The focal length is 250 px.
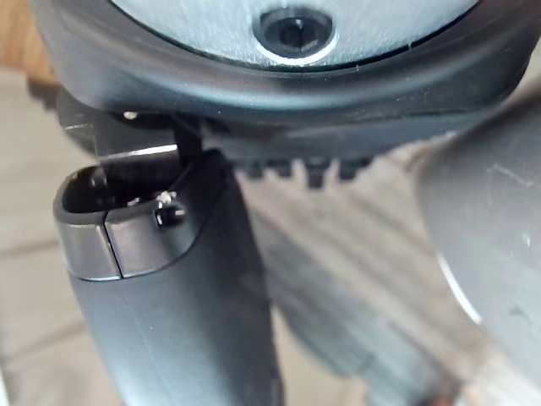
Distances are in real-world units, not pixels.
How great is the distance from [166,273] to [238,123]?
0.124ft

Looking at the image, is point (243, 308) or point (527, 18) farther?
point (243, 308)

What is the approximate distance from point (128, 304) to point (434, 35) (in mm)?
84

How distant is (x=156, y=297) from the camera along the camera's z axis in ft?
0.188

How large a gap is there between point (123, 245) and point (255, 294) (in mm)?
40

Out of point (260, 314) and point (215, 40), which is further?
point (260, 314)

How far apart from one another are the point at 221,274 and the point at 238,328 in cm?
1.8

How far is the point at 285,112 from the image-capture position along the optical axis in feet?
0.177

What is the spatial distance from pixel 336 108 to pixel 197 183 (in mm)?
35

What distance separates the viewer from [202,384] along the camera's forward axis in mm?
67

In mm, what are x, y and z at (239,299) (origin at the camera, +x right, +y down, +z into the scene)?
(-10, 26, 71)

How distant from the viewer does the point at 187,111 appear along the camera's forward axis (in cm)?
5.5

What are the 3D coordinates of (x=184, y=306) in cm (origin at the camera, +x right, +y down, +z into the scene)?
(-2.1, 2.3, 6.0)

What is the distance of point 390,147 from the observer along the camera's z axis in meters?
0.073

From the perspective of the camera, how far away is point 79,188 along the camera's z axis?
0.199ft

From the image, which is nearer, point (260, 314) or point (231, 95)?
point (231, 95)

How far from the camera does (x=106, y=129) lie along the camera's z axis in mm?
58

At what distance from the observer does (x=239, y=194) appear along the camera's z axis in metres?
0.075

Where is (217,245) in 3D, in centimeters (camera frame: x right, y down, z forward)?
(-1.5, 1.0, 6.4)

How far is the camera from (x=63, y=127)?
0.061 meters
